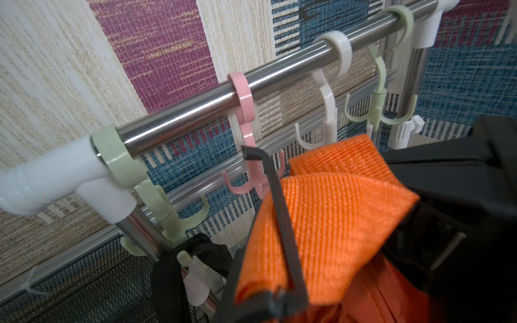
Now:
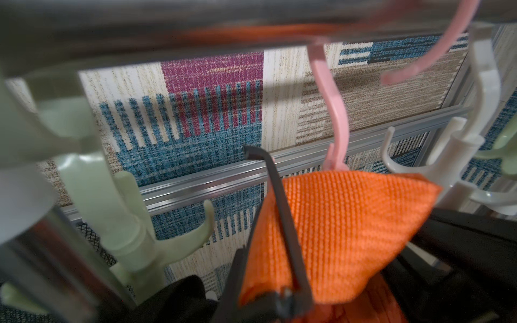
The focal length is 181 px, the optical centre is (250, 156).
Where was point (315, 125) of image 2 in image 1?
[274, 118]
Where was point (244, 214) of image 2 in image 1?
[237, 202]
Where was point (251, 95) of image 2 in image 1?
[217, 112]
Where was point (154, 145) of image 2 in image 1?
[155, 168]
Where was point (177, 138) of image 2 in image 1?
[170, 158]
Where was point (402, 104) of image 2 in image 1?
[341, 81]
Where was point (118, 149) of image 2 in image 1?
hidden
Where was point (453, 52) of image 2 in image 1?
hidden
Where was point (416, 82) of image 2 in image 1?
hidden
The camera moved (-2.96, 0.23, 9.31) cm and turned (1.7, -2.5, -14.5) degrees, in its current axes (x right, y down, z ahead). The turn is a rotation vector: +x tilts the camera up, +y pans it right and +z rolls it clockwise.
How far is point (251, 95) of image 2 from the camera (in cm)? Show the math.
In image 1: (217, 112)
Lens distortion: small
With the camera's turn undone = (217, 112) rotated by (-1.7, 2.5, 14.5) degrees = (236, 112)
Parallax in y = 112 − 95 = 17 px
Pixels from centre = 112 − 156 = -44 px
Depth = (focal length × move down − pixels from centre × move ahead) / parallax = (181 × 0.23 − (-44) × 9.31) / 17 = (41.63 − (-409.64)) / 17 = 451.27 / 17 = 26.5 cm
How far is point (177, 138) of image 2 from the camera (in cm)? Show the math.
In image 1: (170, 158)
Lens distortion: small
With the camera's turn undone = (170, 158) rotated by (-1.7, 2.5, 14.5) degrees = (181, 144)
Parallax in y = 144 − 138 = 6 px, too small to triangulate
Estimated depth ≈ 25.6 cm
